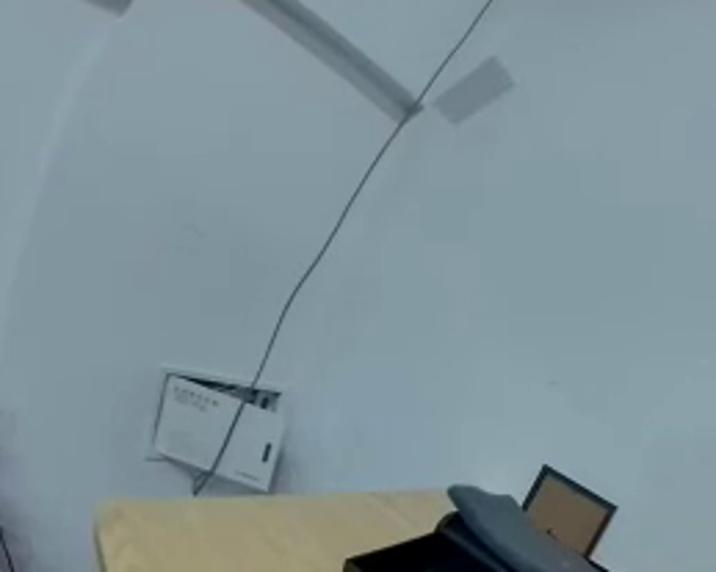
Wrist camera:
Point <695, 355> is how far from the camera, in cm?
around 49cm
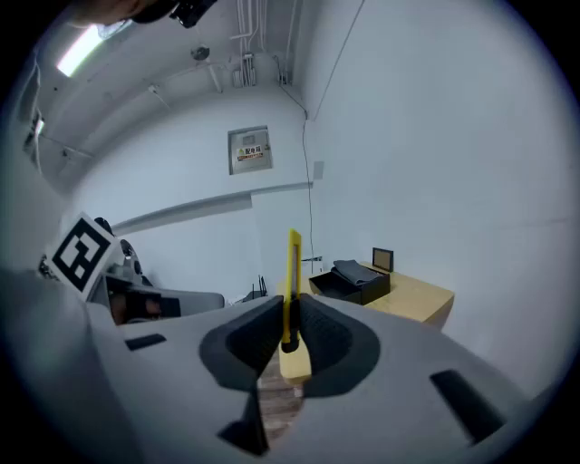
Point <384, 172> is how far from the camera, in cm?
around 58cm
